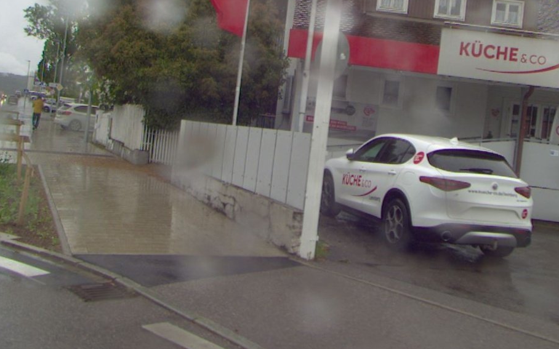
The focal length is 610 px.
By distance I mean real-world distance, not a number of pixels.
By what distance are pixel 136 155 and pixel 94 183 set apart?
485 cm

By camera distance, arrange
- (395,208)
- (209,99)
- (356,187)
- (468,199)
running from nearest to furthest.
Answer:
(468,199)
(395,208)
(356,187)
(209,99)

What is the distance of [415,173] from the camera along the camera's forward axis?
28.0ft

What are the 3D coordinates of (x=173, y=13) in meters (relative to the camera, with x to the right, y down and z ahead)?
(-2.75, -4.03, 15.49)

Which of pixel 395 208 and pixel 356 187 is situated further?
pixel 356 187

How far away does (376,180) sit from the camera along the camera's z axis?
953cm

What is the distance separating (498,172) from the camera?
27.1ft

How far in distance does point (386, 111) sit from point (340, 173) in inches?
245

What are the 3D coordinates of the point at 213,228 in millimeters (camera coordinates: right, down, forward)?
(-939, 727, 8631)

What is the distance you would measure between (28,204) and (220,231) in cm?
256

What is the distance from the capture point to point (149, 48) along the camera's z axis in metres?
15.2

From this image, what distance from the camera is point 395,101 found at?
16.7 m

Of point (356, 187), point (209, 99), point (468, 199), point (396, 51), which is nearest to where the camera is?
point (468, 199)

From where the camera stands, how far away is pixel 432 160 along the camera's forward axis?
27.4 ft

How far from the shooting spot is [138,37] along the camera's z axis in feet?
50.6

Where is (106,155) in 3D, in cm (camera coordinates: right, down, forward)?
(-556, -59, 1943)

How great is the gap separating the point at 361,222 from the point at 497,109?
877 centimetres

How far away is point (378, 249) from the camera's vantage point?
8827 mm

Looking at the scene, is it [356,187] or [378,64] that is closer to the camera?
[356,187]

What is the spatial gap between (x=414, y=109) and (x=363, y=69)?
3.22 m

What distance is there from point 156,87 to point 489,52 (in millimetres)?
8072

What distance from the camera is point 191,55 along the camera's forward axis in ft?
50.5

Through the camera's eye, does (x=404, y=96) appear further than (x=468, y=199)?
Yes
